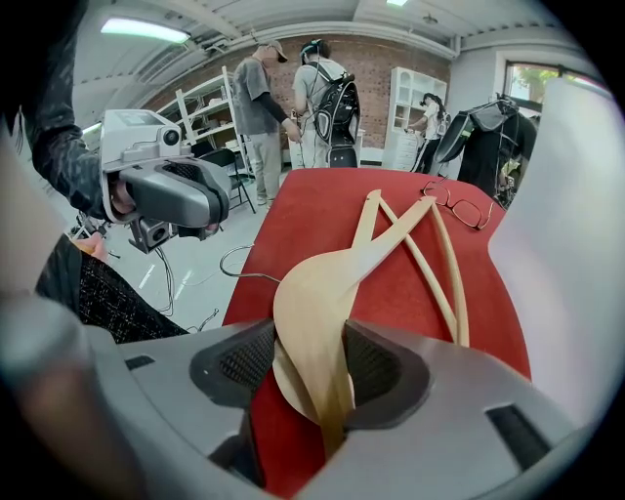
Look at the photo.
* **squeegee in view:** No.
